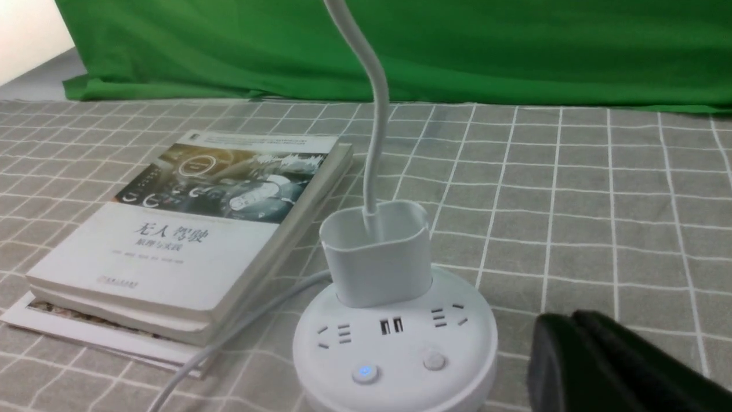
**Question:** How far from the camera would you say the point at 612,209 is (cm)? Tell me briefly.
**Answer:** 45.7 centimeters, roughly.

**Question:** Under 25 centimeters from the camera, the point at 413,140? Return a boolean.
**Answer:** false

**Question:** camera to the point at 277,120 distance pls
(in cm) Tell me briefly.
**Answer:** About 67.8 centimeters.

